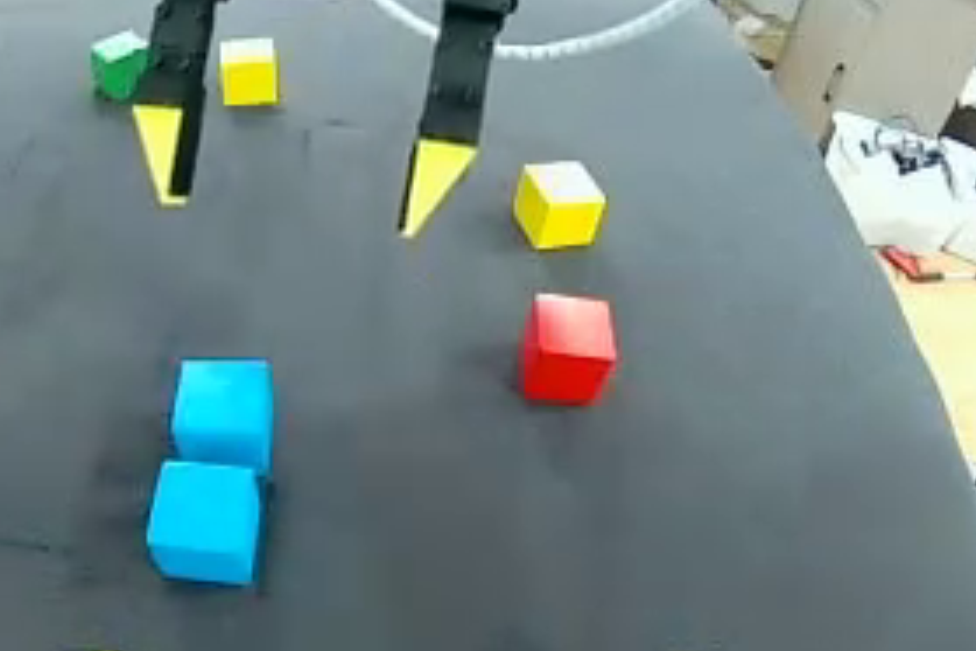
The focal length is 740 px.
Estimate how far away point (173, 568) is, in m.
0.226
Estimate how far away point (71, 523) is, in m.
0.244
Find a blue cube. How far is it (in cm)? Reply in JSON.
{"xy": [222, 418], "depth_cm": 24.0}
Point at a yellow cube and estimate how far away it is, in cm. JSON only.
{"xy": [554, 208], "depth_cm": 32.0}
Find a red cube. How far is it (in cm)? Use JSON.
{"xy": [571, 351], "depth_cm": 26.7}
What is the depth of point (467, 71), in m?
0.240
